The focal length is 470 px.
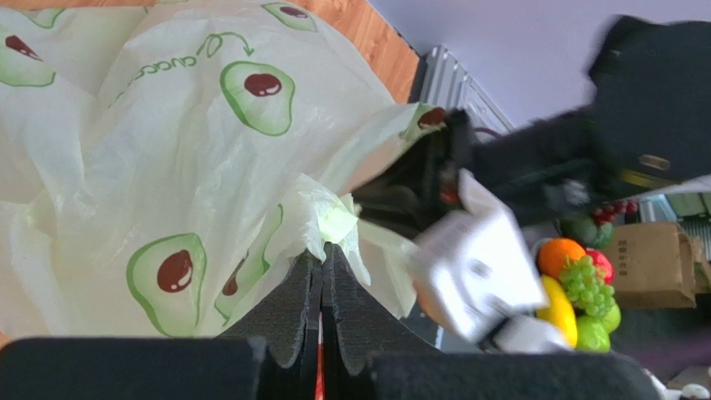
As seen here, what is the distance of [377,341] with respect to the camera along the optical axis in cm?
7.8

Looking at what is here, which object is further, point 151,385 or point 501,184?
point 501,184

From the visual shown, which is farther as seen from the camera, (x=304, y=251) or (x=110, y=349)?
(x=304, y=251)

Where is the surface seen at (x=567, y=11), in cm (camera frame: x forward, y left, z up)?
(69.0, -30.4, 27.2)

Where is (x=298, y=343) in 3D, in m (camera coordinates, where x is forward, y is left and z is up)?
(0.075, 0.009, -0.023)

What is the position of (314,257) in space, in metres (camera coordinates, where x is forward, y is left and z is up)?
(0.131, 0.012, -0.016)

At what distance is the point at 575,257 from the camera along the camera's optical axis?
779 millimetres

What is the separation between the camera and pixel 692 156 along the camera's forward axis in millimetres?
223

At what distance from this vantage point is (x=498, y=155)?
10.28 inches

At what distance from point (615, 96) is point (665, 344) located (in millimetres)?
4323

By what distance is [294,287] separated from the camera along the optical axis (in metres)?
0.104

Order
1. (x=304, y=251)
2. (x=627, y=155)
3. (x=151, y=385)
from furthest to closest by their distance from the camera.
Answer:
1. (x=627, y=155)
2. (x=304, y=251)
3. (x=151, y=385)

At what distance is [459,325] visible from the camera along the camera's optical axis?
0.205m

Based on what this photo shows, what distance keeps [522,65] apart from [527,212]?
23.83 inches

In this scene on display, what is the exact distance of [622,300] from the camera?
3164 millimetres

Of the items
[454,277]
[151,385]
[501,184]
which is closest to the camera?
[151,385]

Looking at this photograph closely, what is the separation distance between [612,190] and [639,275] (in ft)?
10.776

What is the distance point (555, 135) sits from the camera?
0.252 m

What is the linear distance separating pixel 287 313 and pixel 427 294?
0.122 meters

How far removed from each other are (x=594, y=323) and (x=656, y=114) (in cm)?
66.0

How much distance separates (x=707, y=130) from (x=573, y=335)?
62.4 cm

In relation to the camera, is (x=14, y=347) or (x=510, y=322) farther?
(x=510, y=322)

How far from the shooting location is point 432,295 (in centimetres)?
20.0
